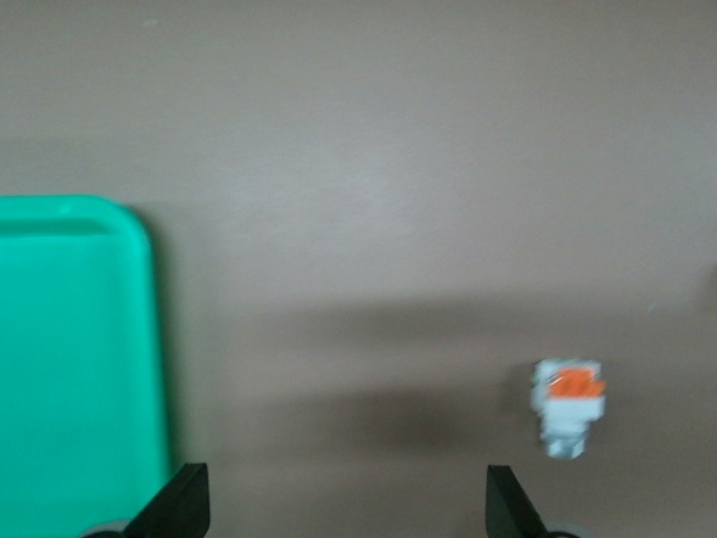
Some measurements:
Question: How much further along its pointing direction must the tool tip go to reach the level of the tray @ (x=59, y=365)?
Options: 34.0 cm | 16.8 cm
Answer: 16.8 cm

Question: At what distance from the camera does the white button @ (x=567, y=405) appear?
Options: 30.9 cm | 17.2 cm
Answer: 30.9 cm

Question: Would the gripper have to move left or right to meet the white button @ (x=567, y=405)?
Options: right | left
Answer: right

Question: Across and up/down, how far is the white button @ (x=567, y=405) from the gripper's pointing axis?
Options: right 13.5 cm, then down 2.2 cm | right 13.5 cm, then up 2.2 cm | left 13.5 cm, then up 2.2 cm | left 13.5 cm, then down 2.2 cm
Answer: right 13.5 cm, then down 2.2 cm

